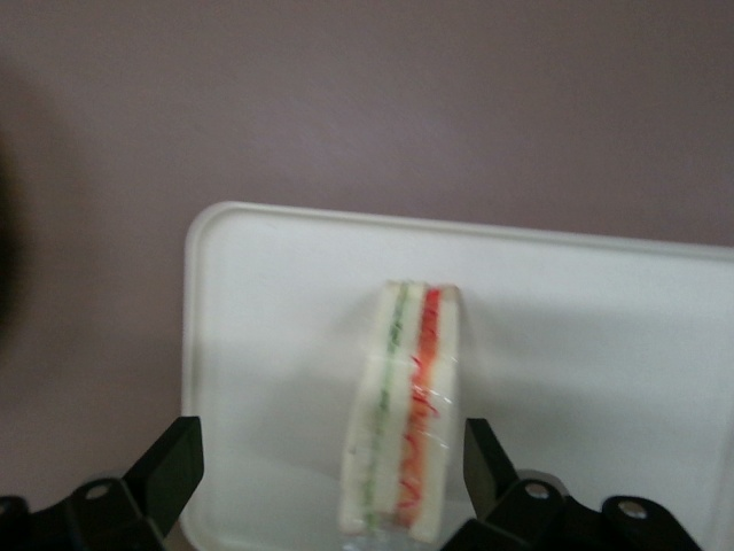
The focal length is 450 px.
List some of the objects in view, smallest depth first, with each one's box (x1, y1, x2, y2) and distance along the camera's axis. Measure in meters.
wrapped sandwich: [339, 282, 459, 543], 0.224 m
white plastic tray: [184, 203, 734, 551], 0.282 m

